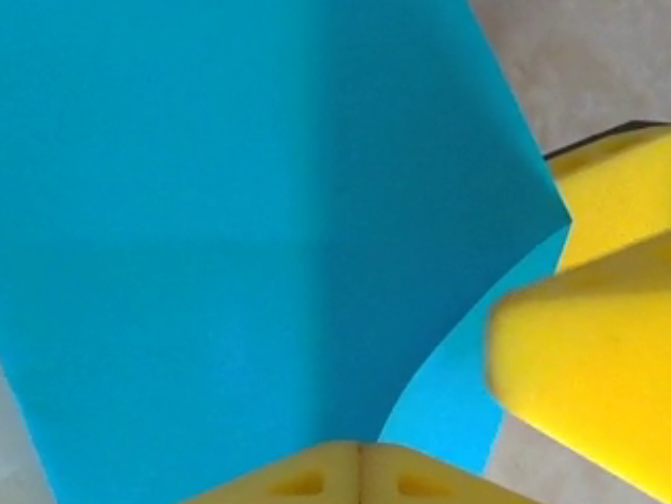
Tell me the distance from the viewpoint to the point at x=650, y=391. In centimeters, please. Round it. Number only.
10
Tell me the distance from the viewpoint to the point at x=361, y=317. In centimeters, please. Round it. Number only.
14
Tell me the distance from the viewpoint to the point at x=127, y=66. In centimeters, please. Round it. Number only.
14
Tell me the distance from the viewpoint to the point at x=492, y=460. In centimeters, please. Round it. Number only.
22
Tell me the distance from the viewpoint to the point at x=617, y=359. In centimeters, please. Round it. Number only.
10
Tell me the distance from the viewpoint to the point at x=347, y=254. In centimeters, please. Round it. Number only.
14
